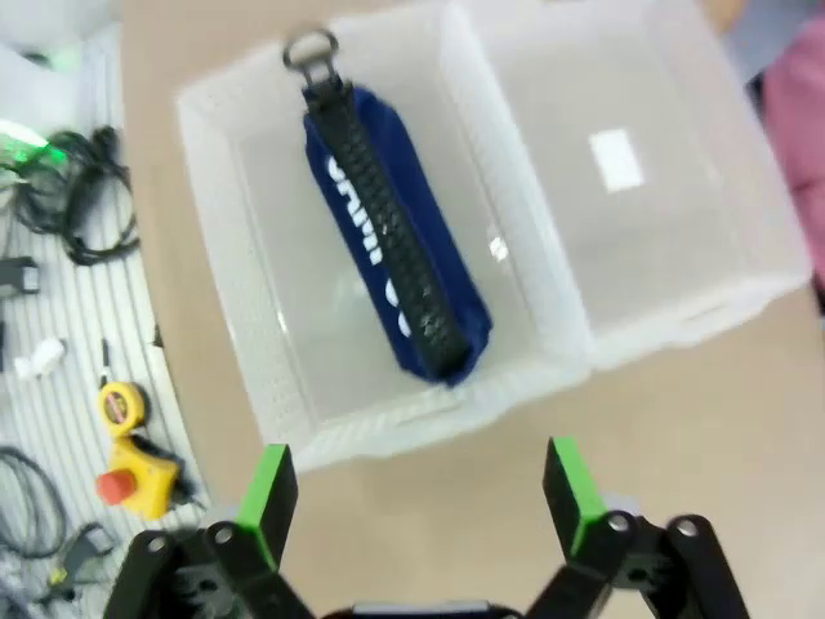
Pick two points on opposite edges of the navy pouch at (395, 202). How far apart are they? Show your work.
Real size ≈ 7.2 cm
Endpoints: (339, 228), (428, 188)
Size in pixels = √((428 - 339)² + (228 - 188)²) = 98 px
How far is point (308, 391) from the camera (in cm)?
35.8
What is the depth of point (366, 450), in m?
0.284
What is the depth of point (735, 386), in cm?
34.2
